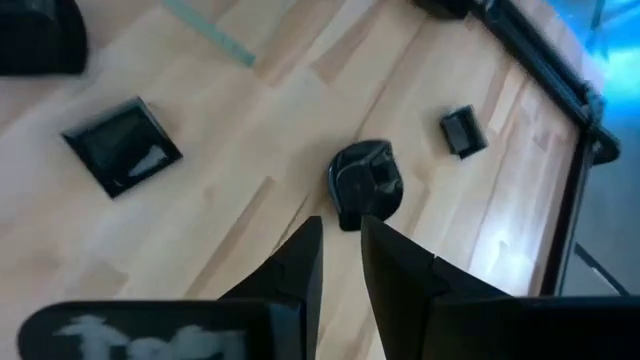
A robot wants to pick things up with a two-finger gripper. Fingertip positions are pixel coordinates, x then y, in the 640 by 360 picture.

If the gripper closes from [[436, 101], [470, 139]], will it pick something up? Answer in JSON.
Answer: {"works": false, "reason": "finger_hits_object"}

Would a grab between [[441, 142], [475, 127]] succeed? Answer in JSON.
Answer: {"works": true}

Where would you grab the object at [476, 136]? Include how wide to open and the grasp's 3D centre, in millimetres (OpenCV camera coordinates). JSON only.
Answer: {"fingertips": [[453, 103], [481, 155]], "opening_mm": 81, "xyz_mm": [203, -65, 441]}

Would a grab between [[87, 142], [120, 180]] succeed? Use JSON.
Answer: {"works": false, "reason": "too_narrow"}

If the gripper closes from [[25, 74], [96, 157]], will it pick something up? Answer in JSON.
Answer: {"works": false, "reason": "finger_hits_object"}

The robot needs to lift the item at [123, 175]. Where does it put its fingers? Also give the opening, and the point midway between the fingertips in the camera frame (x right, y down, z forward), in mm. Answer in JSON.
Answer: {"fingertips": [[74, 177], [172, 123]], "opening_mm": 85, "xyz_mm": [-157, -24, 265]}

